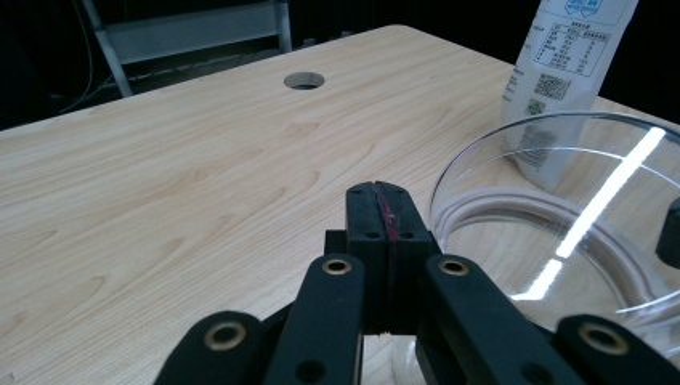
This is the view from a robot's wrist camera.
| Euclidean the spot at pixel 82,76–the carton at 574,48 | 174 cm |
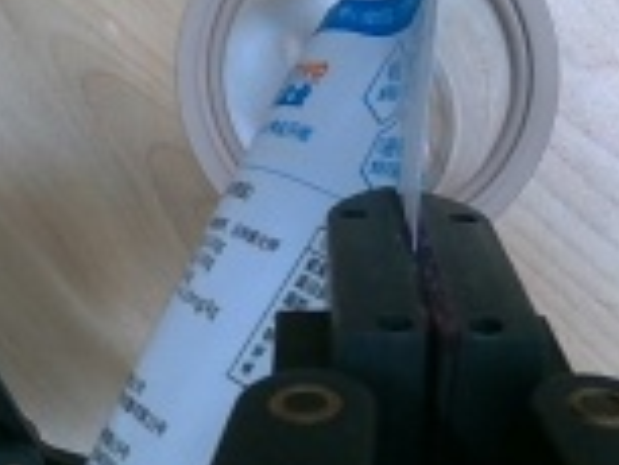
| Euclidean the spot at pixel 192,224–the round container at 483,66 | 12 cm |
